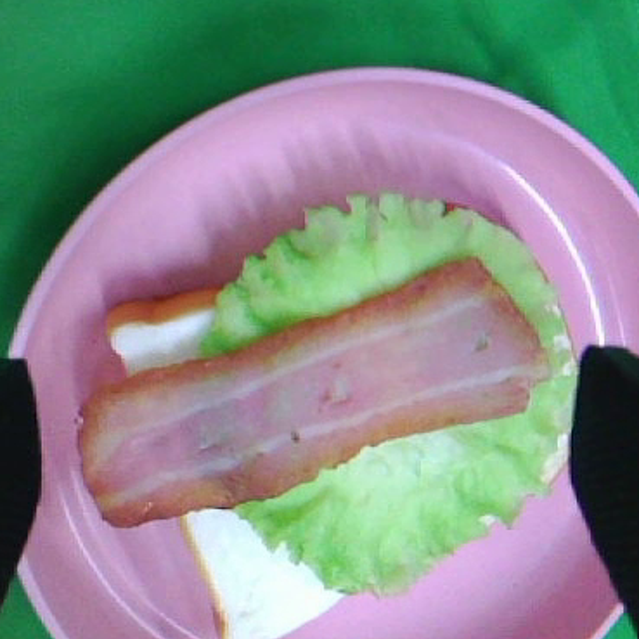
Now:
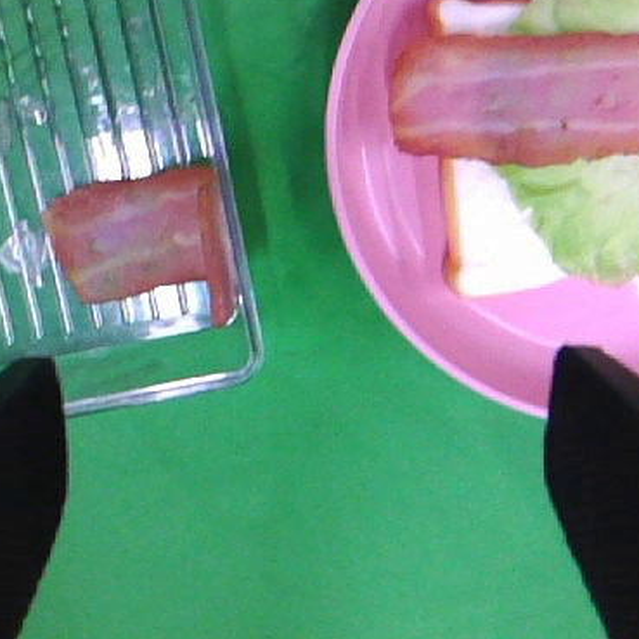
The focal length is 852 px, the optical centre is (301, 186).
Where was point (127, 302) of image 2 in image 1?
out of view
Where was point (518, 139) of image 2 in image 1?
[247, 470]
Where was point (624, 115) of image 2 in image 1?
[359, 405]
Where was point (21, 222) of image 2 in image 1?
out of view
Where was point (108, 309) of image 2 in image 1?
out of view
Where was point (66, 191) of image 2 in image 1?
out of view
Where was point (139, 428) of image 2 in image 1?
out of view
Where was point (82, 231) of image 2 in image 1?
out of view
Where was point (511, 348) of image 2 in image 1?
out of view
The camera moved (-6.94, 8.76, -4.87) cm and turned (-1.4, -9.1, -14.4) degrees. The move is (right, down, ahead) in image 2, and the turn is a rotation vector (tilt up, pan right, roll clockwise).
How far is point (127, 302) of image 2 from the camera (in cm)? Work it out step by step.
Match in image 1: out of view, so can't triangulate
Estimated depth ≈ 32.1 cm
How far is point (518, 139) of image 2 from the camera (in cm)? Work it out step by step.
Match in image 1: (247, 470)
Lens distortion: small
Corrected for the turn = (247, 470) rotated by (1.4, 9.1, 14.4) degrees = (315, 441)
Shift in y = 441 - 139 = 302 px
Pixels from centre = 441 - 186 = 255 px
Depth = (focal length × move down - pixels from centre × move ahead) / shift = (852 × 8.76 - 255 × (-4.87)) / 302 = (7463.52 - (-1241.85)) / 302 = 8705.37 / 302 = 28.8 cm
